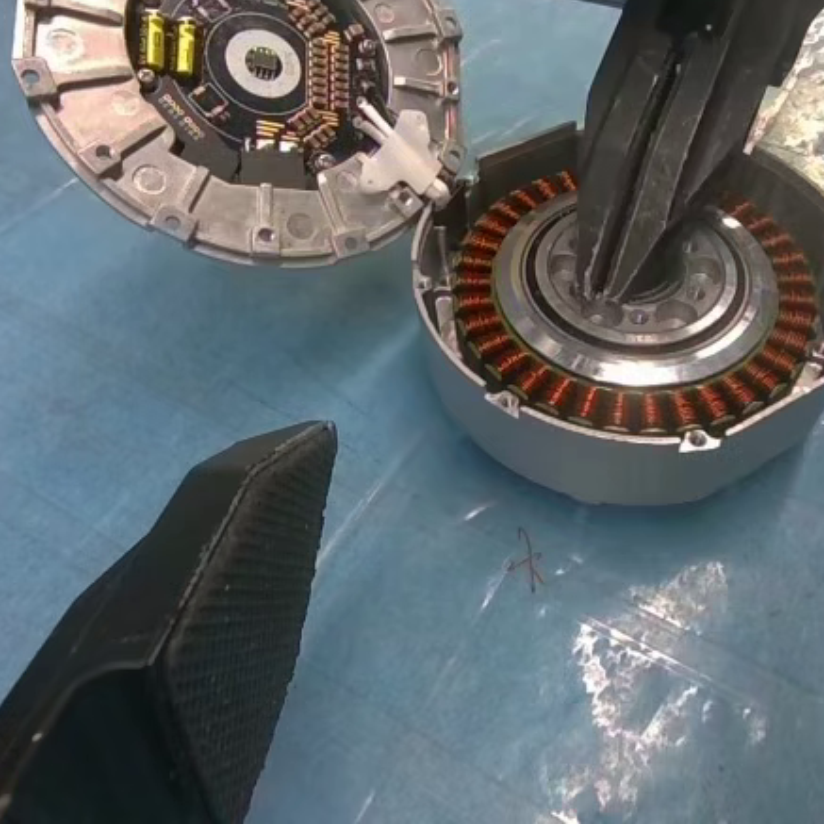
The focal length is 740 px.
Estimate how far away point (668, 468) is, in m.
0.134
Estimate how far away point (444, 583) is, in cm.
14.4
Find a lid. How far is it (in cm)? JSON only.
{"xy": [244, 80], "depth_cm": 15.6}
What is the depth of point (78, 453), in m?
0.167
